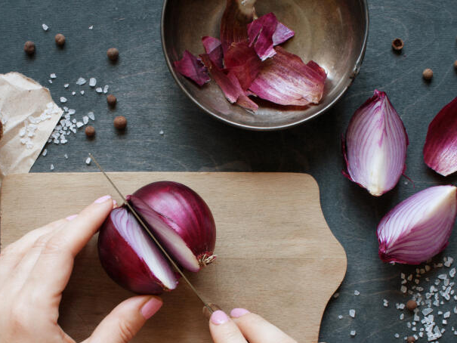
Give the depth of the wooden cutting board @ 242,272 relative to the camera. The depth is 453 millimetres.
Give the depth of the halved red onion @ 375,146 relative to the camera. The depth is 447 millimetres.
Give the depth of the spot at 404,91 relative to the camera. The depth is 469 millimetres.
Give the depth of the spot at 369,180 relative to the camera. The depth is 448 millimetres.
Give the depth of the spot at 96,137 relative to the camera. The depth is 468 millimetres.
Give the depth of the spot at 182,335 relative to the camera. The depth is 451 millimetres.
